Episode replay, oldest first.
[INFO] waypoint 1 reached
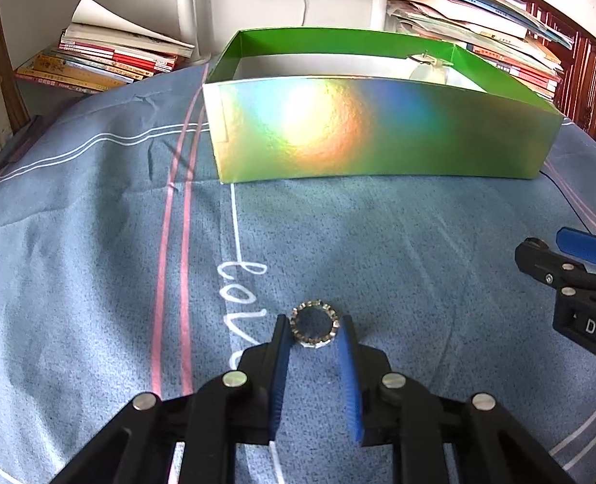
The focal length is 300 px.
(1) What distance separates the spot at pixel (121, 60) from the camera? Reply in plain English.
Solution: Close to 33.6 cm.
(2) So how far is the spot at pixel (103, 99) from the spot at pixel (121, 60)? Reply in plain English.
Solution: Close to 6.7 cm.
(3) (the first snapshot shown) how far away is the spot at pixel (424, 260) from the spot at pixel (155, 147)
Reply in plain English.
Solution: About 23.7 cm.
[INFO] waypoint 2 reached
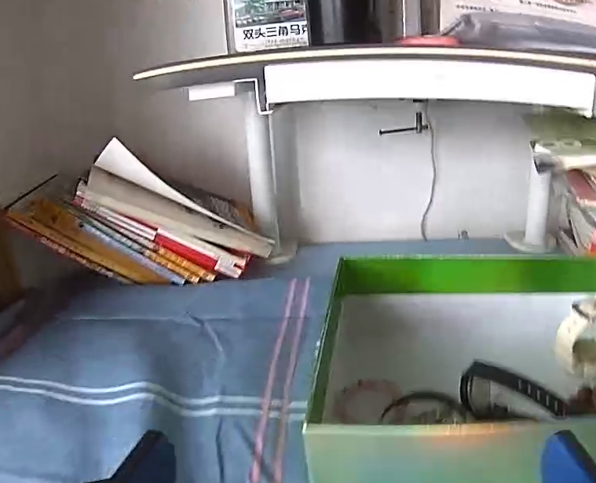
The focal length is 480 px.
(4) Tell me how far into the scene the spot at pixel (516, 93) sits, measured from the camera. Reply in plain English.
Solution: Approximately 31.3 cm.
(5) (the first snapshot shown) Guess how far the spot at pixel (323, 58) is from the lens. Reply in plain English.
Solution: Looks like 30.3 cm.
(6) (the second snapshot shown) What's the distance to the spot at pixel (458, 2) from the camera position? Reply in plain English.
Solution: Roughly 45.1 cm from the viewpoint.
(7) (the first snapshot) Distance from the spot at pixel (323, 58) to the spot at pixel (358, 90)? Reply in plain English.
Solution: Close to 20.1 cm.
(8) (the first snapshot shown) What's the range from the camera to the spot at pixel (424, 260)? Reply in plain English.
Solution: The spot at pixel (424, 260) sits about 15.5 cm away.
